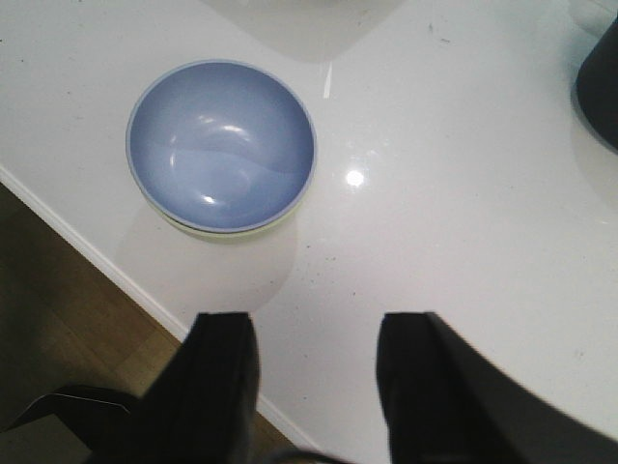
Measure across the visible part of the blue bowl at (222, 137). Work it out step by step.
Real size ≈ 13.3 cm
Edge pixels: (126, 147), (314, 147)
Size in pixels = 314 - 126 = 188 px
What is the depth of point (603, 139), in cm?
46.6
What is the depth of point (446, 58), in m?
0.499
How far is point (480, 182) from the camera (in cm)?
43.2
